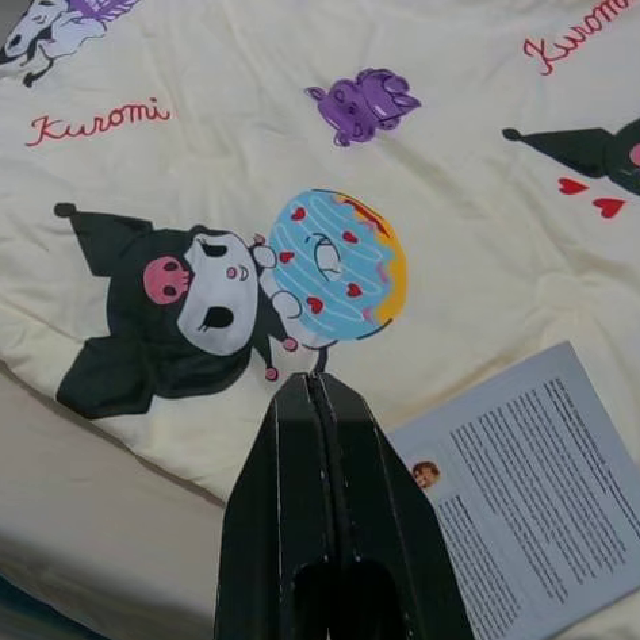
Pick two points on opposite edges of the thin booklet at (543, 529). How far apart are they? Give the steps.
True size ≈ 13.6 cm
Edge pixels: (470, 391), (588, 613)
Size in pixels = √((588 − 470)² + (613 − 391)²) = 251 px
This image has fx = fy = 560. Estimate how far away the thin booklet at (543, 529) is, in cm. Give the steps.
Depth = focal length × true size ÷ size in pixels = 560 × 13.6 ÷ 251 = 30.3 cm
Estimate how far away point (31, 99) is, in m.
0.553
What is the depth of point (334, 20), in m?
0.588
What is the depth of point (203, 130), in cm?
52.0
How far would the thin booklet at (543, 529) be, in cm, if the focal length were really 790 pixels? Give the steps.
Depth = focal length × true size ÷ size in pixels = 790 × 13.6 ÷ 251 = 42.8 cm
